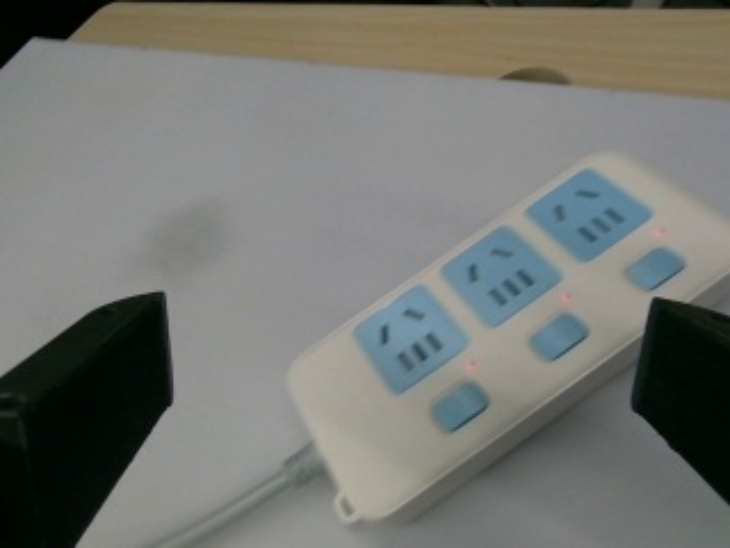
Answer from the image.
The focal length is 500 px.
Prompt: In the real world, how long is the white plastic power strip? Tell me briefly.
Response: close to 16.4 centimeters

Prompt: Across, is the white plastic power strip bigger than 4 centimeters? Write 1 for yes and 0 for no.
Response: 1

